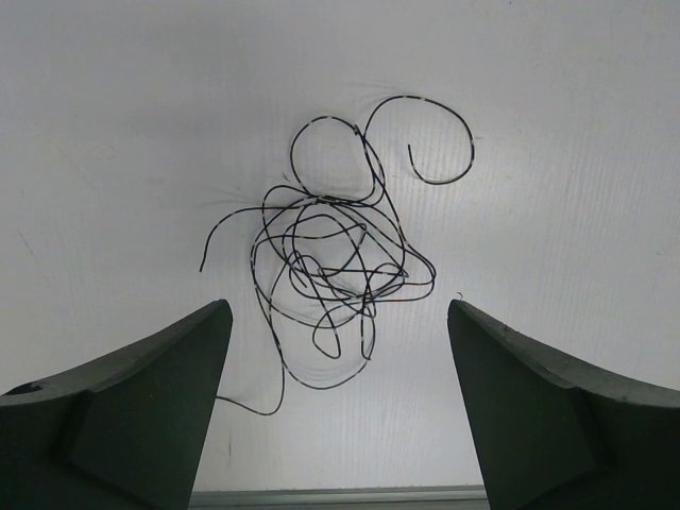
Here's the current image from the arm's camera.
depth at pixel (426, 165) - 290 mm.
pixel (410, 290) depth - 318 mm.
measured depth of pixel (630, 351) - 344 mm.
